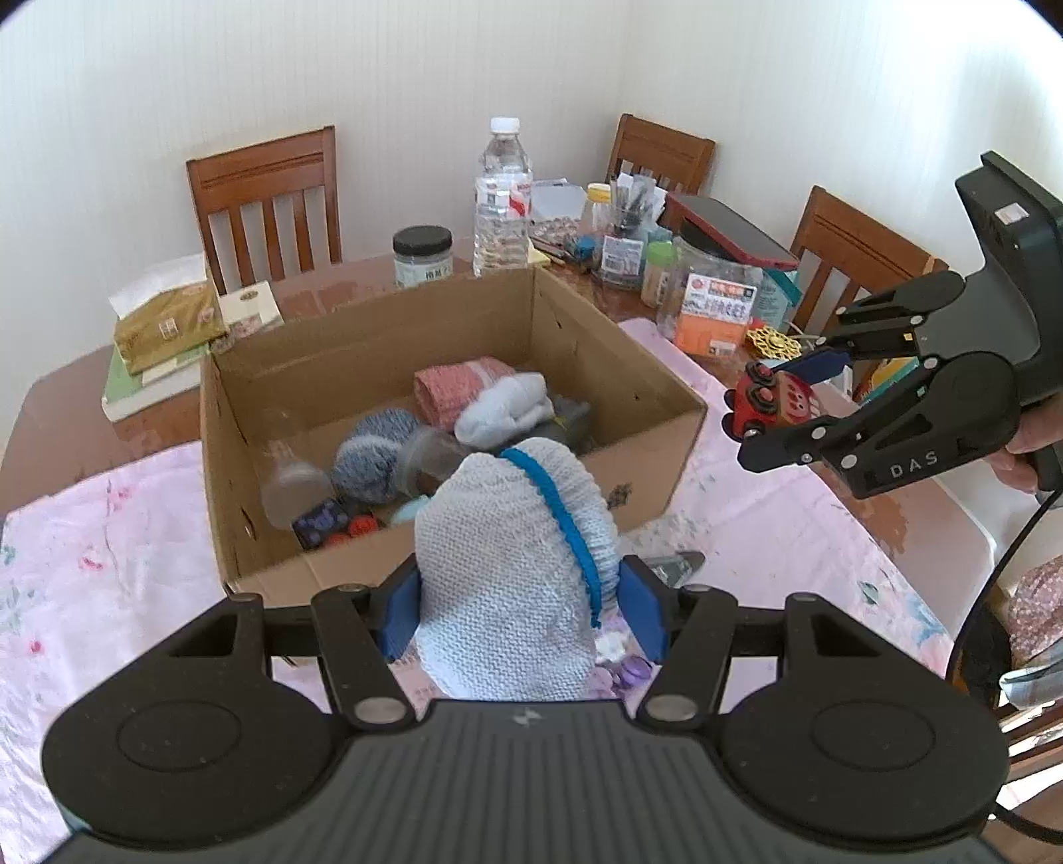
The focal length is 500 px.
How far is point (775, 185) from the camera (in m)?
0.998
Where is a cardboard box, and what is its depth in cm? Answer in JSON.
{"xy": [672, 393], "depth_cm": 31.4}
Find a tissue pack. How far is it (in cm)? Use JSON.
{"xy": [165, 327], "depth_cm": 41.8}
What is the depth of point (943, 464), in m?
0.135
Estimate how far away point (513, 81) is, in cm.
113.4
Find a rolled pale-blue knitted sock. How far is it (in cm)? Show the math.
Pixel: (512, 565)
Opposite edges: (418, 569), (618, 569)
Size in pixels = 618 - 418 = 200 px
Physical size ~ 5.7 cm
Depth = focal length * physical size / size in pixels = 500 * 5.7 / 200 = 14.2 cm
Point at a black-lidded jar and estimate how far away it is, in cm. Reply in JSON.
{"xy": [422, 256], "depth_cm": 53.0}
